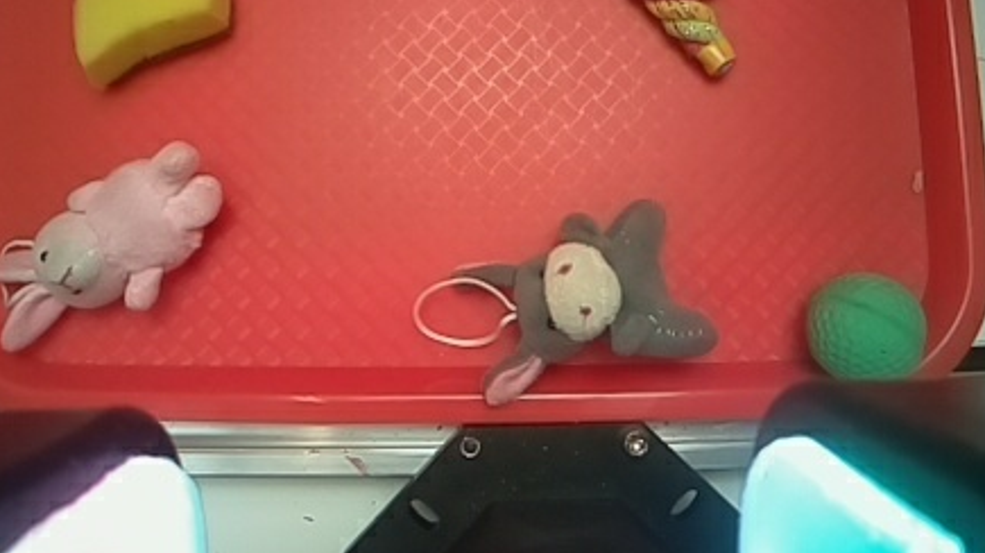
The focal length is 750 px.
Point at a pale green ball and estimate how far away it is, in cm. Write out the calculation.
Location: (868, 325)
Edge pixels: (807, 326), (927, 326)
Apparent size = 927 - 807 = 120 px
Actual size ≈ 4.5 cm
Distance from the camera = focal length × actual size / apparent size = 750 × 4.5 / 120 = 28.1 cm
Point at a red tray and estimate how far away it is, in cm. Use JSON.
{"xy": [440, 87], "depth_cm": 31.9}
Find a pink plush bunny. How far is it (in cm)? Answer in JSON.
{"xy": [105, 243], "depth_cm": 29.1}
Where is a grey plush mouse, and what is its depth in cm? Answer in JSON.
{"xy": [587, 291], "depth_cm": 27.3}
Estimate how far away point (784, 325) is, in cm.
30.5
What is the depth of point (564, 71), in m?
0.319
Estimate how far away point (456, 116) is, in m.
0.317
